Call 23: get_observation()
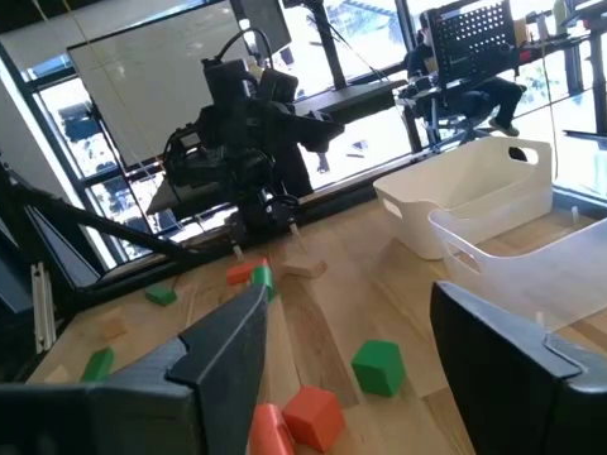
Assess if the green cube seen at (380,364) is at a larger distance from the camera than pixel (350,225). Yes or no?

no

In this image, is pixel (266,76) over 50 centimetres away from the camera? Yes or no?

yes

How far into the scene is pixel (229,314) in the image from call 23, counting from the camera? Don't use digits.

nine centimetres

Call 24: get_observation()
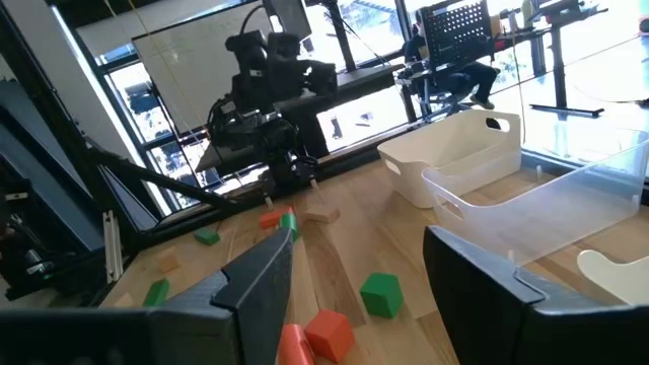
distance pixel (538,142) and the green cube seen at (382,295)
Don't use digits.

thirty-eight centimetres

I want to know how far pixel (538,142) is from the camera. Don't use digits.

fifty-one centimetres

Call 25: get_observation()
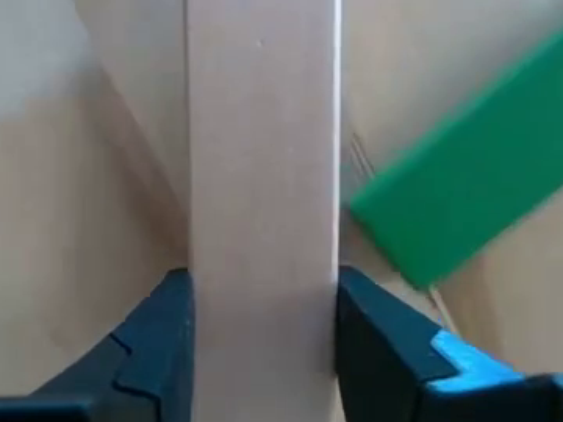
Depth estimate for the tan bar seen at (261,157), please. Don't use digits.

nine centimetres

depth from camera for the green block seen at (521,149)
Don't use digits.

eleven centimetres

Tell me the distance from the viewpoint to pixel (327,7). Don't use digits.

nine centimetres

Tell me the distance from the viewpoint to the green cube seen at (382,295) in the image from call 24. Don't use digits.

thirty-one centimetres

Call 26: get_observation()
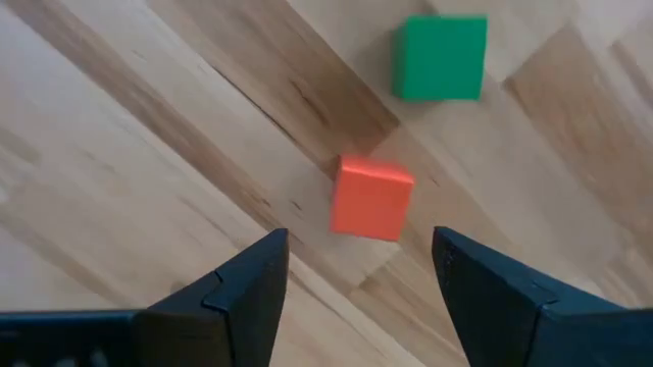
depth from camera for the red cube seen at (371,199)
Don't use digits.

fourteen centimetres

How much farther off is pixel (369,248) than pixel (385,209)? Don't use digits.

four centimetres

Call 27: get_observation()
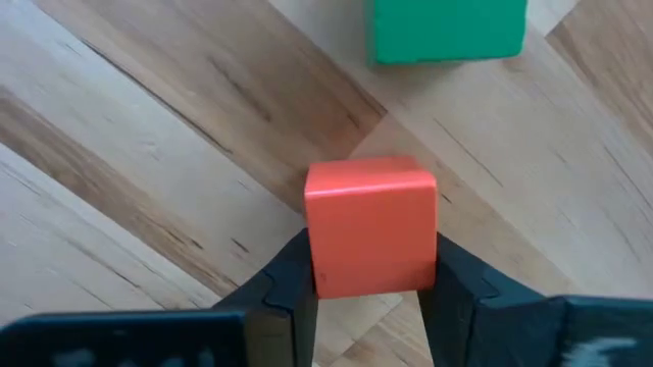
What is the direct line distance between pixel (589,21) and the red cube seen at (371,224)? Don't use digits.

eight centimetres

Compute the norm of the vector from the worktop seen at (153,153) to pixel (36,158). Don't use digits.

four centimetres

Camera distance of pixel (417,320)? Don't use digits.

twelve centimetres

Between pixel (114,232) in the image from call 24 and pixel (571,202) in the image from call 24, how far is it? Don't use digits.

seventy-seven centimetres

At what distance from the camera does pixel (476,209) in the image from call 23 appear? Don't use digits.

forty-seven centimetres

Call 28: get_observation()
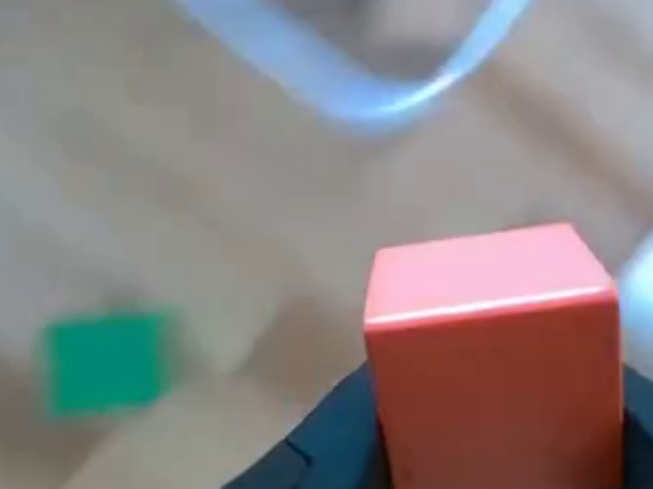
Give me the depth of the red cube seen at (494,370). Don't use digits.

eight centimetres

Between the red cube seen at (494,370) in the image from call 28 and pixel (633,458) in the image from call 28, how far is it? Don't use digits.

two centimetres

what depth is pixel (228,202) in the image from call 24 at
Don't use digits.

seventy-three centimetres

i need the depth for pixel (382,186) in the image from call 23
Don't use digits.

fifty-eight centimetres

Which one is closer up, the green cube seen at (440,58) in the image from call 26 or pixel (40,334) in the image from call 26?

pixel (40,334) in the image from call 26

